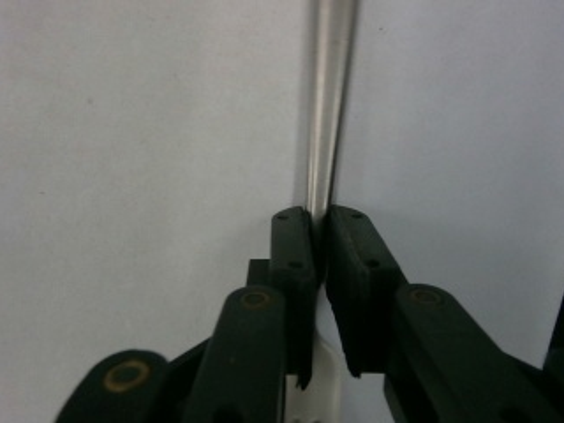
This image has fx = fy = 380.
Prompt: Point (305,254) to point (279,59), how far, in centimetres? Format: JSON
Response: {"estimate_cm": 5.8}

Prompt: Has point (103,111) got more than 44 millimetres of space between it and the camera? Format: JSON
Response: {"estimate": true}

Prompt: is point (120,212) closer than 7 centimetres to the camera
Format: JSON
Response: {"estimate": false}

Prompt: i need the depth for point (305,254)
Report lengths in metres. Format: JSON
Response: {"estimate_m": 0.077}

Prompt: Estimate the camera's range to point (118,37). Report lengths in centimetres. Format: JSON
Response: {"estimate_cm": 10.5}

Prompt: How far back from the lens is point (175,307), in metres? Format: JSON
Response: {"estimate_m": 0.113}

